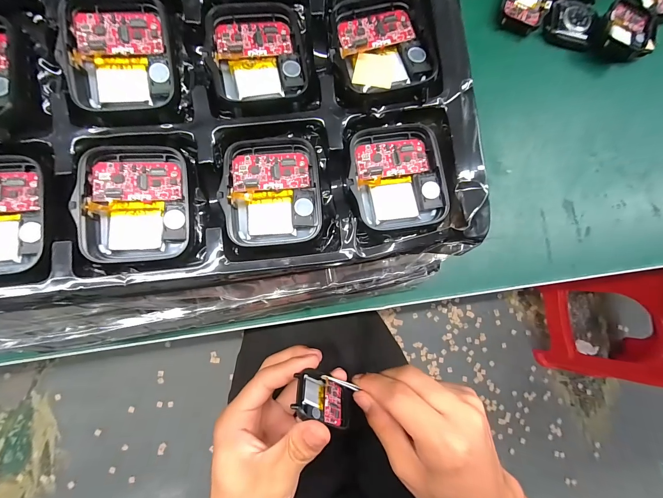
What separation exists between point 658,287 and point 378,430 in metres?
0.85

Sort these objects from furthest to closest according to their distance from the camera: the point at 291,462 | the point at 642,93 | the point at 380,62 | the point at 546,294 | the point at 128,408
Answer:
1. the point at 546,294
2. the point at 128,408
3. the point at 642,93
4. the point at 291,462
5. the point at 380,62

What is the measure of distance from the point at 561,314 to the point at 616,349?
413mm

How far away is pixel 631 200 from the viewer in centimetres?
24.1

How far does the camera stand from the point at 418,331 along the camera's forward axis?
94.8 cm

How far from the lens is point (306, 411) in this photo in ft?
0.64

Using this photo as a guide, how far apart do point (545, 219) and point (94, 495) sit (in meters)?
1.22

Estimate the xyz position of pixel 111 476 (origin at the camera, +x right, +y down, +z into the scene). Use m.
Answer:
(-0.611, 0.632, 0.803)

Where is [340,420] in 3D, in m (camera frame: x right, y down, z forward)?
(0.006, 0.124, 0.209)

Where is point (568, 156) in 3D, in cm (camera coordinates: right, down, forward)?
(20.1, -7.8, 24.5)

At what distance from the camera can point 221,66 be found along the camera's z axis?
119 millimetres

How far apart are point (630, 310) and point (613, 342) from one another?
13.0 cm

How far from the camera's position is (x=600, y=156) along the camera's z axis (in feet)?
0.80

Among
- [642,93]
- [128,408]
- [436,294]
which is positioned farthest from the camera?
[128,408]

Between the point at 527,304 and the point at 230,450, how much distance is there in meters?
1.12

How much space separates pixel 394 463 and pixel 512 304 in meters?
0.98

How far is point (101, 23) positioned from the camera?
10.8cm

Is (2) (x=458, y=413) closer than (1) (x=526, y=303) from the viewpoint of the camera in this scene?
Yes

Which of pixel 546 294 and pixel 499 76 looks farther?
pixel 546 294

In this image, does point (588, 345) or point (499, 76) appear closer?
point (499, 76)

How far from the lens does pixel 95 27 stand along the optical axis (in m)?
0.11

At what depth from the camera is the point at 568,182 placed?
0.24 m

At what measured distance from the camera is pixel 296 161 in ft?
0.39
